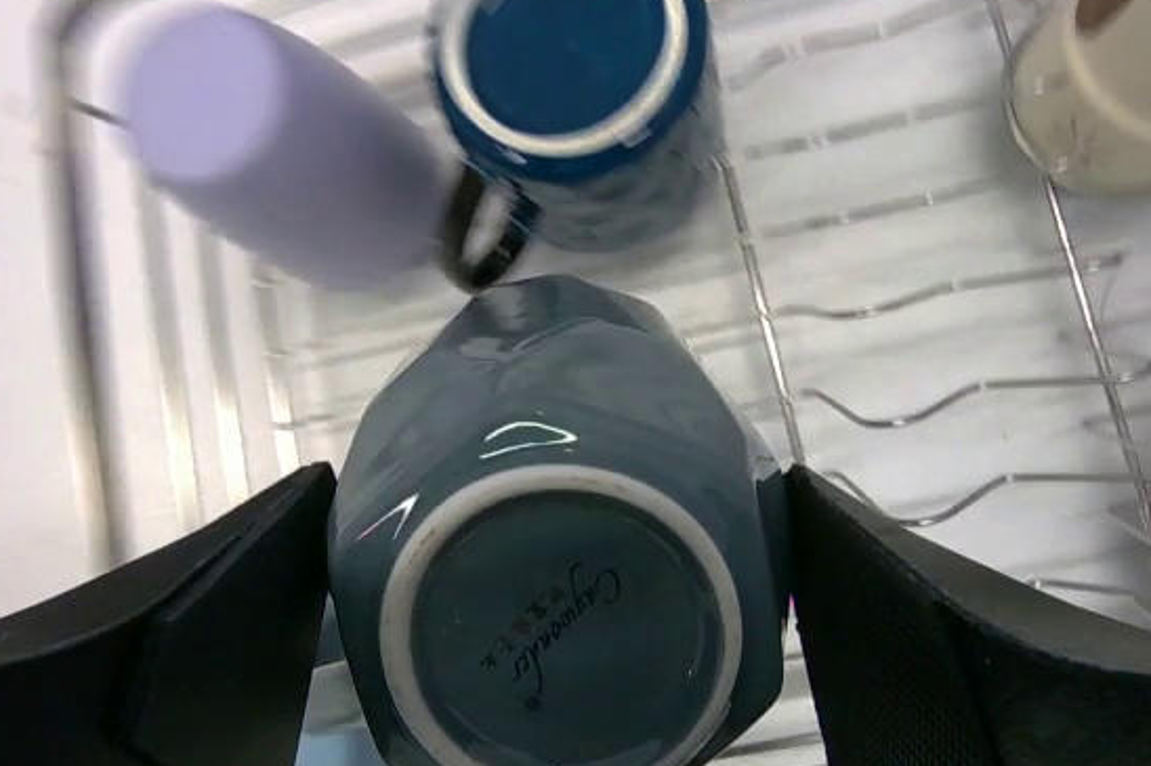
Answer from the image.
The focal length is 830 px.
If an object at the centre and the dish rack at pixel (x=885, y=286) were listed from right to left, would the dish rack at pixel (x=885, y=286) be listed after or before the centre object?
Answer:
Before.
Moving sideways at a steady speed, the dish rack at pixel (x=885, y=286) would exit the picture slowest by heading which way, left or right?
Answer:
Left.
